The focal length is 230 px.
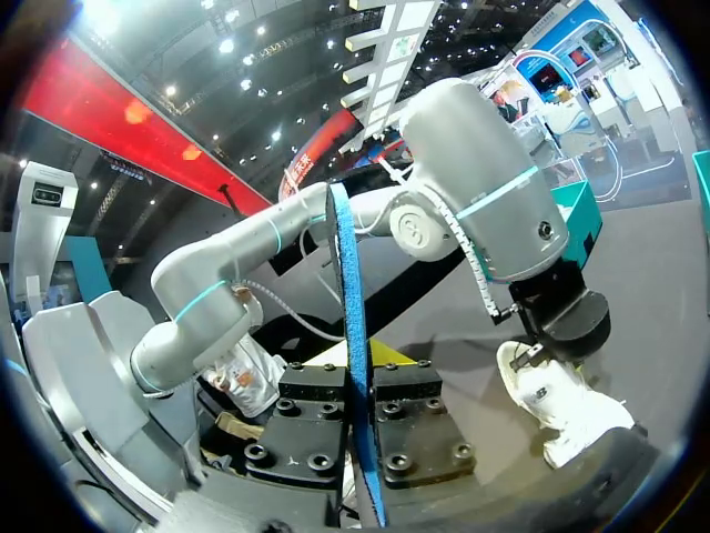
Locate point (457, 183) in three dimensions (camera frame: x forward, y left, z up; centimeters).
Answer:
(17.3, -7.9, 5.8)

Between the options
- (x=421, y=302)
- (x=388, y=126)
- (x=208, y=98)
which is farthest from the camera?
(x=388, y=126)

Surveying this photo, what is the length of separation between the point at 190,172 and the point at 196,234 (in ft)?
5.617

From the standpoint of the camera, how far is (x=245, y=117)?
169.58 inches

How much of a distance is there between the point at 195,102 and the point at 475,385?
5.552m

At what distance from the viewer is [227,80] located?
3.153 metres

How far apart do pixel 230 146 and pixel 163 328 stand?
6037mm

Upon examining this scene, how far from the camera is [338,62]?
14.124 ft

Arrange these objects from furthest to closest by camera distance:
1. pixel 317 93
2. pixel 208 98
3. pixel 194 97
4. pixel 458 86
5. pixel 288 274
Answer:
pixel 317 93, pixel 208 98, pixel 194 97, pixel 288 274, pixel 458 86

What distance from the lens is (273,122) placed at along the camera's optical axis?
4971mm

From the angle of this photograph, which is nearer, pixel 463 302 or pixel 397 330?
pixel 463 302

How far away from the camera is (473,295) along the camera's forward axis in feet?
2.311

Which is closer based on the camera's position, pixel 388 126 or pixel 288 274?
pixel 288 274

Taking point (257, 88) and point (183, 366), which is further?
point (257, 88)

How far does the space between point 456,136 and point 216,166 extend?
20.495 feet

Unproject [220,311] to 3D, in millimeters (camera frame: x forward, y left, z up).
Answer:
(312, 217, -87)

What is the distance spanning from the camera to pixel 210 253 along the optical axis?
343 millimetres

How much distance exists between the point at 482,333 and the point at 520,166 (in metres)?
0.496

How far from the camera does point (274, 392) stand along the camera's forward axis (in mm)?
1036

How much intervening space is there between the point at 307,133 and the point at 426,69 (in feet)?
13.976

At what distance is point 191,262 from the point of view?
310mm

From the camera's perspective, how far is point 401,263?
2.721 meters

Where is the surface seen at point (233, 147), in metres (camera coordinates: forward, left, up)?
(4.832, 3.164, 2.718)
